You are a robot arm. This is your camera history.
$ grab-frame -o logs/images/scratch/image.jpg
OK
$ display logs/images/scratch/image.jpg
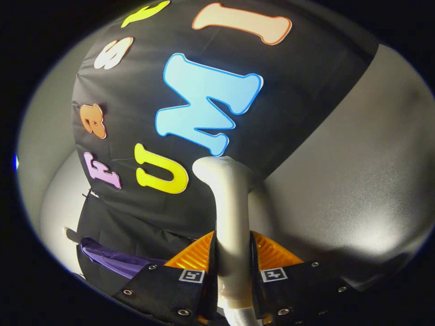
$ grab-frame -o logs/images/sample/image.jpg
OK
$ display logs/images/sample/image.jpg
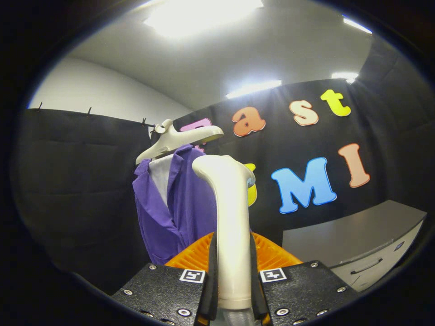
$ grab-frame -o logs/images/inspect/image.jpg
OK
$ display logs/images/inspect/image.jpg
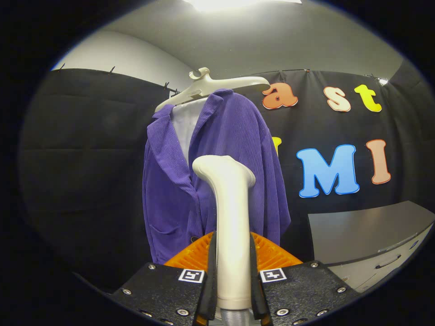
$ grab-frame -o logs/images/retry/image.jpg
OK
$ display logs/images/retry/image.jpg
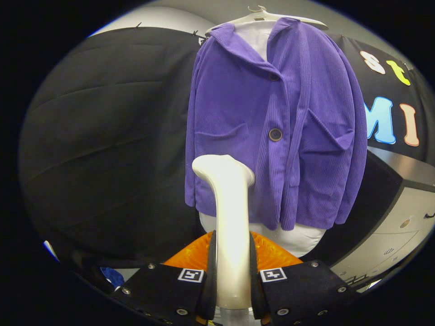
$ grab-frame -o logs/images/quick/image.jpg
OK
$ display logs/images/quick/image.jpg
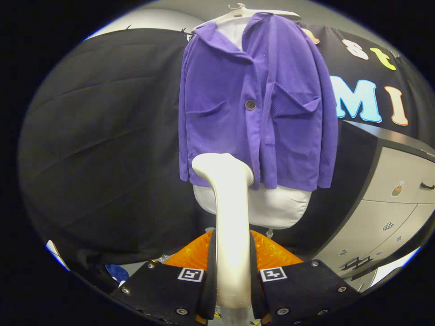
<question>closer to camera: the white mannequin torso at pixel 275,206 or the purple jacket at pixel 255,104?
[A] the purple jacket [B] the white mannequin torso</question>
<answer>[A]</answer>
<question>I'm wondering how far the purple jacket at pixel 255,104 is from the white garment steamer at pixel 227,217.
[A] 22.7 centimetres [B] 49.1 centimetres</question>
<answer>[A]</answer>
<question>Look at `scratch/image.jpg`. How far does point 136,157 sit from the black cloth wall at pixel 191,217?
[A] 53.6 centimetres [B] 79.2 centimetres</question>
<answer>[A]</answer>
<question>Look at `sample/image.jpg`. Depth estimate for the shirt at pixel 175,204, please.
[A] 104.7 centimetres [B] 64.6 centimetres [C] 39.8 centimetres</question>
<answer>[C]</answer>
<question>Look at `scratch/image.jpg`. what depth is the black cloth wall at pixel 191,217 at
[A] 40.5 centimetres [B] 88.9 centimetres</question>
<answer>[B]</answer>
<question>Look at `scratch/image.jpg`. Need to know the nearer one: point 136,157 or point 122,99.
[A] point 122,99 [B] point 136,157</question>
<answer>[A]</answer>
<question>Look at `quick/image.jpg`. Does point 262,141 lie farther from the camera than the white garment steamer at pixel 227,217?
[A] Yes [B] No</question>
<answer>[A]</answer>
